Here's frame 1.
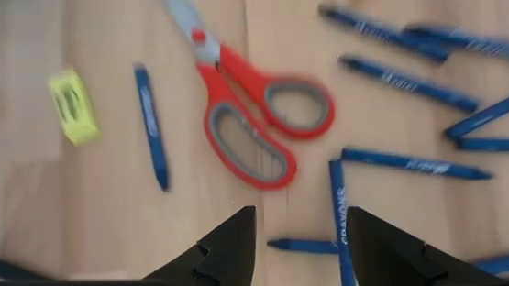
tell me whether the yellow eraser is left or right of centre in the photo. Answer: Left.
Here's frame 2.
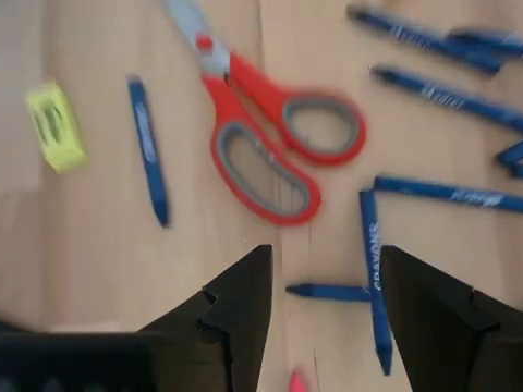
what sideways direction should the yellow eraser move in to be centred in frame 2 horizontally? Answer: Right.
